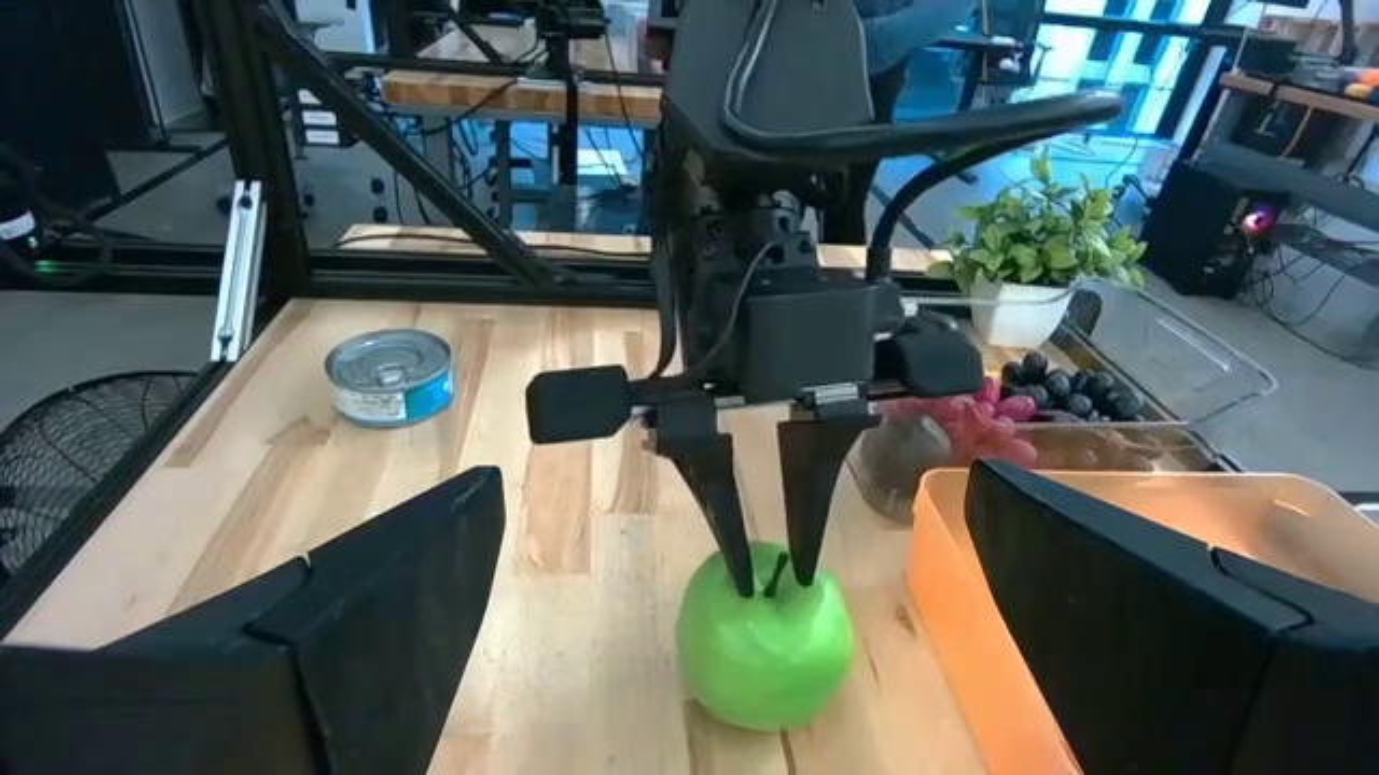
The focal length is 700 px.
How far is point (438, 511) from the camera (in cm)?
8.6
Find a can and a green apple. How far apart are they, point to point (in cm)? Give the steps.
Can: at (391, 367), depth ≈ 49.6 cm
Green apple: at (763, 644), depth ≈ 28.5 cm
Gap in the image plane ≈ 26.8 cm
Depth gap = 49.6 - 28.5 = 21.1 cm
Total distance = √(gap in the image plane² + depth gap²) = √(26.8² + 21.1²) = 34.1 cm
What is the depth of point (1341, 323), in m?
2.779
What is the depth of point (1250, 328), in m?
2.841
